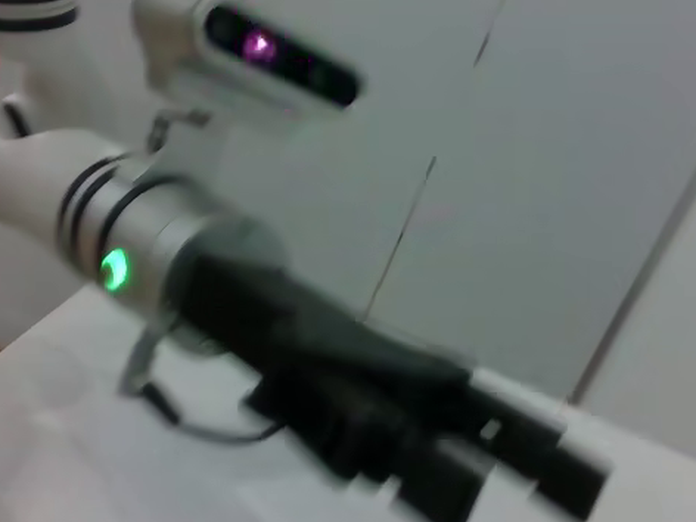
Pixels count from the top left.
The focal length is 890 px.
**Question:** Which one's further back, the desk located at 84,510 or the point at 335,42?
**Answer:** the point at 335,42

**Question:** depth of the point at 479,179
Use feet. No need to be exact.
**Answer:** 5 feet

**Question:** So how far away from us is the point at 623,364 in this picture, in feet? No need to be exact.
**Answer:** 4 feet

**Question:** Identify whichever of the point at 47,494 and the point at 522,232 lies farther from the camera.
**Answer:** the point at 522,232

